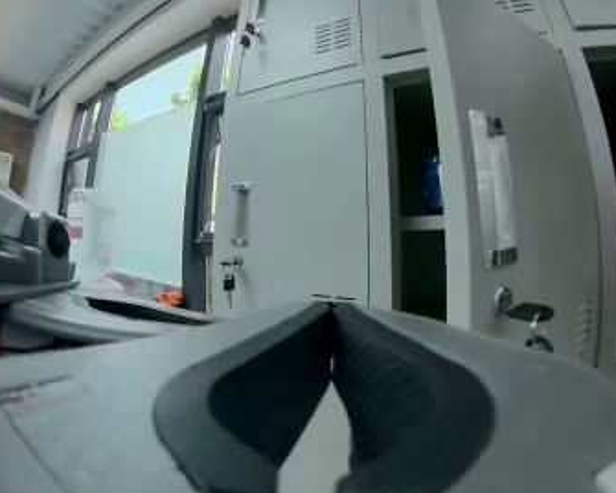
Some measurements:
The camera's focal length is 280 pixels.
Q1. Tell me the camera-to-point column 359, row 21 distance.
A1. about 0.36 meters

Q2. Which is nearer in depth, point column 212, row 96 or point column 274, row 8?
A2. point column 274, row 8

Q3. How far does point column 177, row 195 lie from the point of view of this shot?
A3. about 1.76 meters

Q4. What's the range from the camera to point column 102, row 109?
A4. about 2.43 meters

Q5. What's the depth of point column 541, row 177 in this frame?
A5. about 0.19 meters

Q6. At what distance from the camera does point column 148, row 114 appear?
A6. about 2.07 meters

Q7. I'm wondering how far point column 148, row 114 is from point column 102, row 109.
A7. about 0.98 meters

